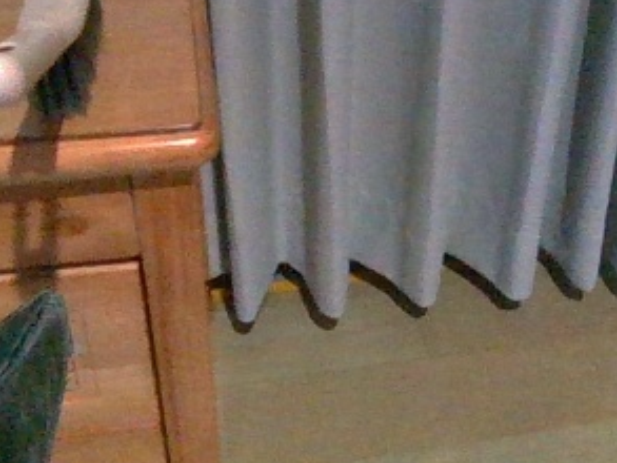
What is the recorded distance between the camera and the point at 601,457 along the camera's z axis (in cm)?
90.8

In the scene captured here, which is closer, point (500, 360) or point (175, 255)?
point (175, 255)

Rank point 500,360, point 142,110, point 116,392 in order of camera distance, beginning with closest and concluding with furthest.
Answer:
point 142,110
point 116,392
point 500,360

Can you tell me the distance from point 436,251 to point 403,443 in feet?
0.748

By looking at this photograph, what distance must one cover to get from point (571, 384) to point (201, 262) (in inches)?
24.03

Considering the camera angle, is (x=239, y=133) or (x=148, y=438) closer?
(x=148, y=438)

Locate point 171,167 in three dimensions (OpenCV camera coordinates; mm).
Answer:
(-76, -36, 468)

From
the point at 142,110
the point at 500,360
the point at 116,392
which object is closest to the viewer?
the point at 142,110

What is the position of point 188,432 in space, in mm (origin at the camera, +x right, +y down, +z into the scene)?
(-86, 143, 625)

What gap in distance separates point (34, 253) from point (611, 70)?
2.206 feet

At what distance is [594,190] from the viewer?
1.029 metres

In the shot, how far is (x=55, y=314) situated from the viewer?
0.101 metres

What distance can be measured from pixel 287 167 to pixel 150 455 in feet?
1.248

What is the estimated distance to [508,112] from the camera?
954 mm

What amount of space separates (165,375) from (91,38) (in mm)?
233

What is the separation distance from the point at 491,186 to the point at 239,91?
0.351m

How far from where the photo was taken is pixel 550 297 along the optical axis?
1108mm

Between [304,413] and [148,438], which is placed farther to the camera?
[304,413]

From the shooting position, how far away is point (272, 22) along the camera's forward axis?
2.729 feet

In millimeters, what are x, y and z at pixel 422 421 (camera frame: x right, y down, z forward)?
(127, 210, 957)

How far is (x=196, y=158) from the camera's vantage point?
469mm

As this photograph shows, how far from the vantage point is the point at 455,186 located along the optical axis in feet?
3.395

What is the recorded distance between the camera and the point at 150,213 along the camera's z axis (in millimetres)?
502
